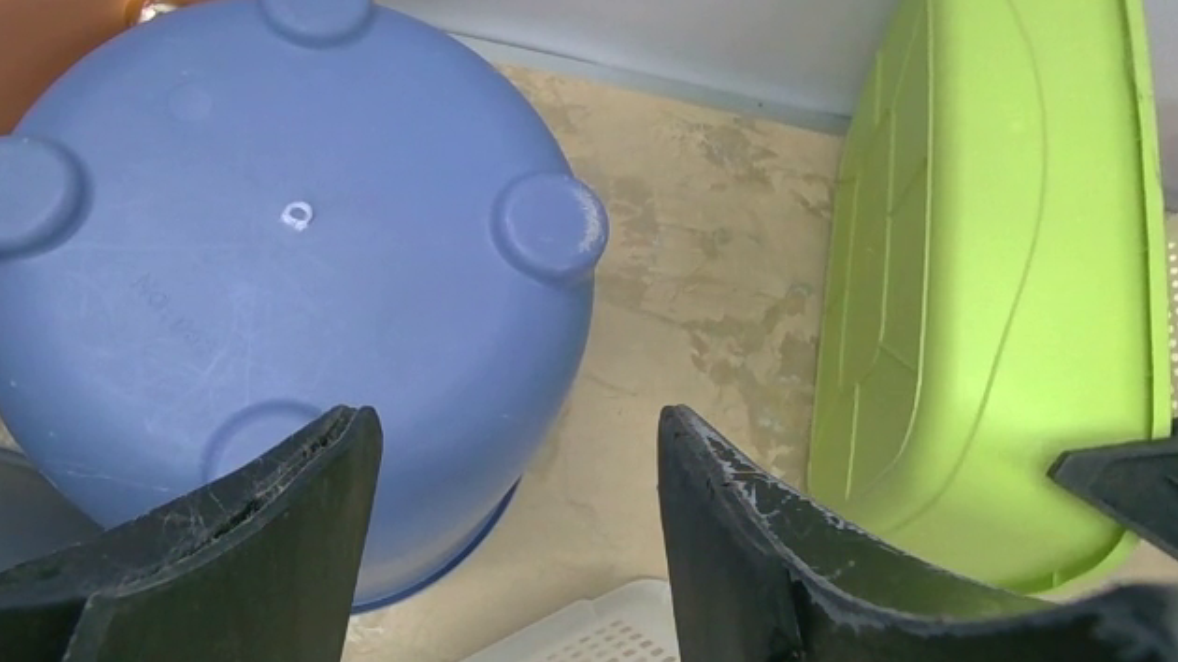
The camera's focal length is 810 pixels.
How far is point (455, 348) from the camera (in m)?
0.24
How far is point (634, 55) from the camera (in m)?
0.62
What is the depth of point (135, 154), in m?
0.24
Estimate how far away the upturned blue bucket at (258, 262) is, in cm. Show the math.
Physical span: about 18.7 cm
Opposite edges: (51, 478), (534, 108)
Span in the image = sqrt((534 - 51)^2 + (478 - 108)^2) = 608 px
Depth = focal length * physical span / span in the image = 810 * 18.7 / 608 = 24.9 cm
